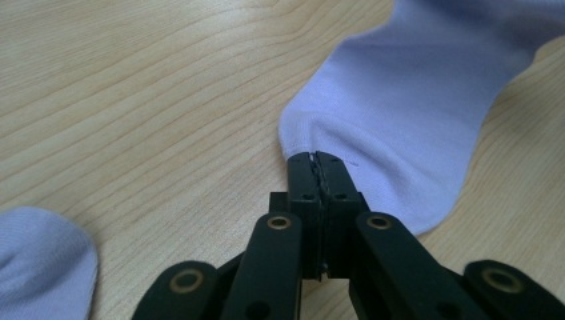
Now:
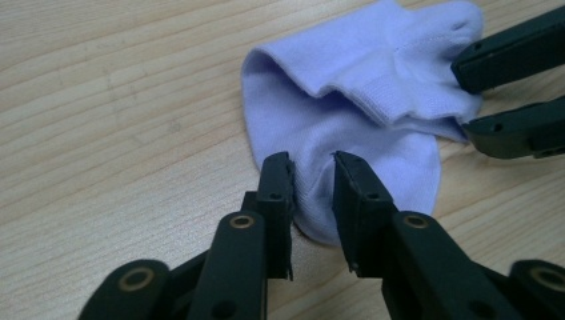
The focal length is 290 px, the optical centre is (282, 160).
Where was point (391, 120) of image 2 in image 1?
moved
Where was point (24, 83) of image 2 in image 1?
out of view
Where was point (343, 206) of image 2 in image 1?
on the gripper
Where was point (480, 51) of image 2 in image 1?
moved
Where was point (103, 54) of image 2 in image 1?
out of view
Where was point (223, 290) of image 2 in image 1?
on the gripper
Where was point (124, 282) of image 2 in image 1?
on the gripper
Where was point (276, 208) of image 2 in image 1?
on the gripper
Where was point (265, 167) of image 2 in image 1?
on the gripper
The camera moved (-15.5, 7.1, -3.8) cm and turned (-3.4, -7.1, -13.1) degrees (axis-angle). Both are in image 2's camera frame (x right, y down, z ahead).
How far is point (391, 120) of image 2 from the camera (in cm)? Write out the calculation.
Same point in image 1: it moved, so can't triangulate
Depth by eye ≈ 9.5 cm
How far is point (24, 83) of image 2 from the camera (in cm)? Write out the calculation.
Same point in image 1: out of view, so can't triangulate
Depth by eye ≈ 12.6 cm
